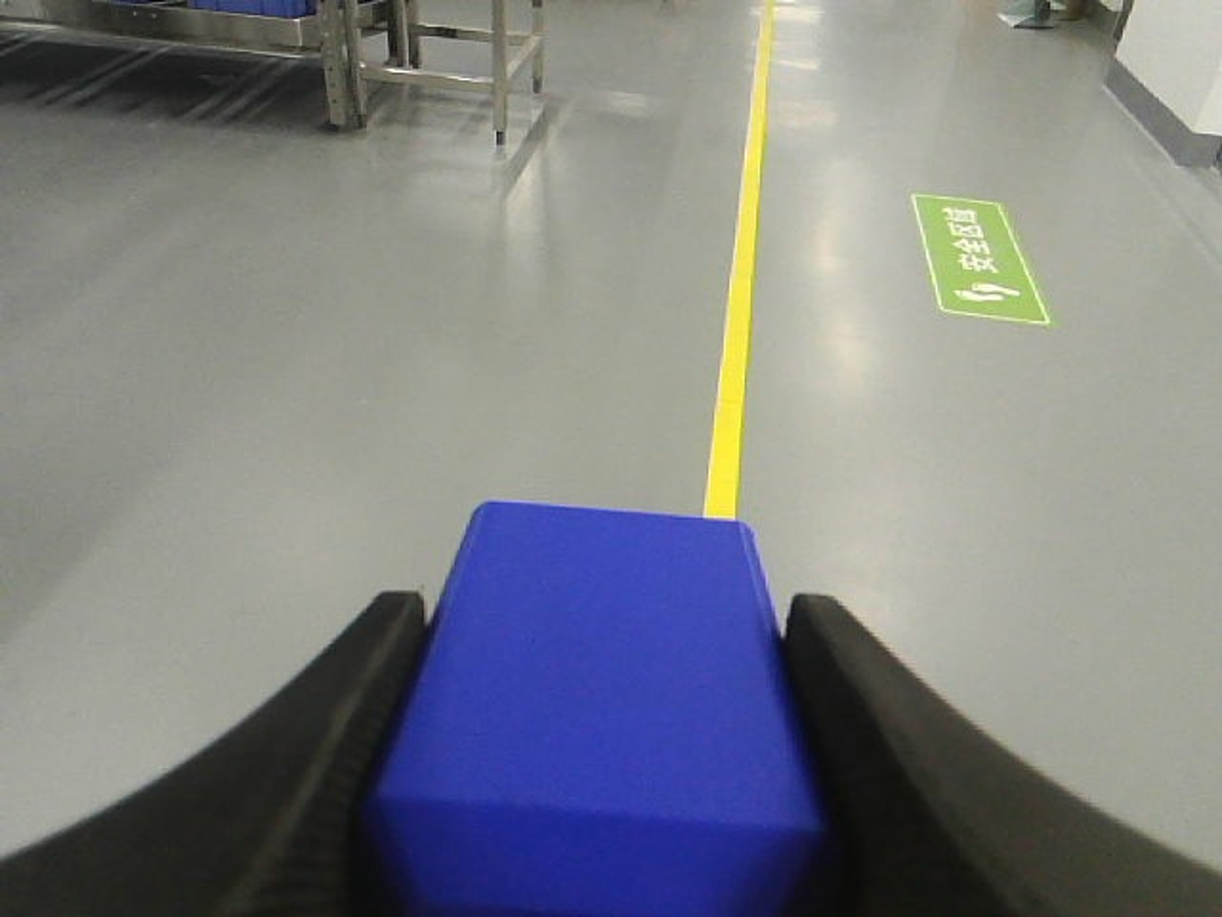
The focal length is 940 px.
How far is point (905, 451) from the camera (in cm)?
183.2
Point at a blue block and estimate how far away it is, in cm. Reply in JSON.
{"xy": [596, 759], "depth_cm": 9.8}
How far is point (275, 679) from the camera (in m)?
1.298
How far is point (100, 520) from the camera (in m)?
1.556
